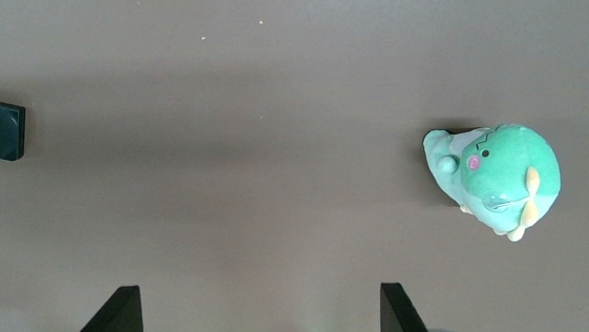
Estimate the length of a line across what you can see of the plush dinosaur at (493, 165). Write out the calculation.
Actual size ≈ 13.7 cm
Edges: (461, 133), (543, 215)
Size in the image = √((543 - 461)² + (215 - 133)²) = 116 px
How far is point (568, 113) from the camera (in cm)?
58.5
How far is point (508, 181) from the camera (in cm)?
43.3
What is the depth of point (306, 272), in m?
0.67
